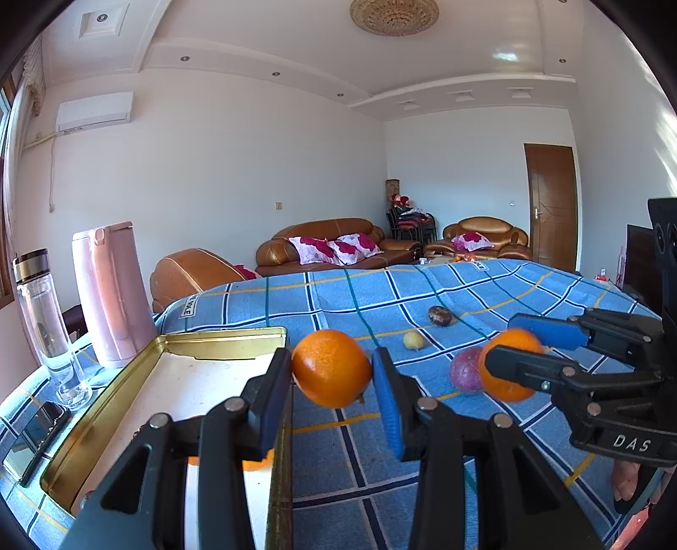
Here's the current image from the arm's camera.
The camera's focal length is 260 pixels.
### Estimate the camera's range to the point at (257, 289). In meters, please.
0.48

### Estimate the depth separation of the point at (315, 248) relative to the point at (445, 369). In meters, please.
2.30

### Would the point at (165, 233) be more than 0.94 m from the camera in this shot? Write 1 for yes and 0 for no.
1

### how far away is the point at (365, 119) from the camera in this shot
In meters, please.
3.83

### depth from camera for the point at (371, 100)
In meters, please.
3.24

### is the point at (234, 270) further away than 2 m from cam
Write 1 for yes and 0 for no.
0

